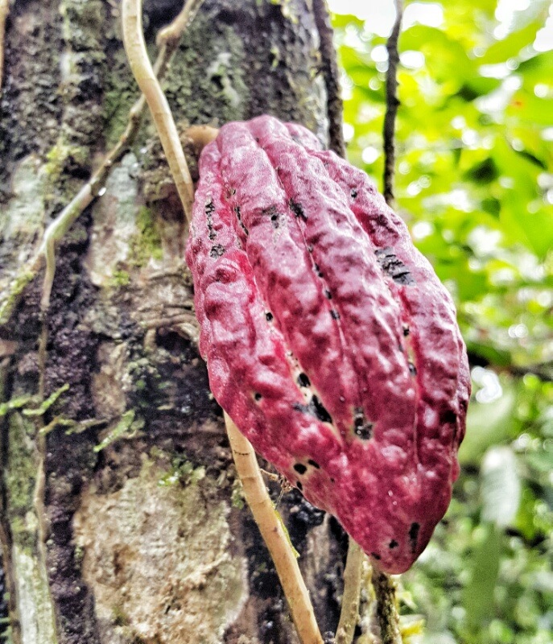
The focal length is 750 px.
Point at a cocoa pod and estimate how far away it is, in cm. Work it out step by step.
Position in the image: (328, 335)
Endpoints: (238, 122), (418, 554)
Size in the image = √((418 - 238)² + (554 - 122)²) = 468 px
Actual size ≈ 17.0 cm
Distance = focal length × actual size / size in the image = 750 × 17.0 / 468 = 27.2 cm
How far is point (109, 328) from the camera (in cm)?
36.2
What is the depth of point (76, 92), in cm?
39.2
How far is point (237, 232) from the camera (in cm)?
30.8
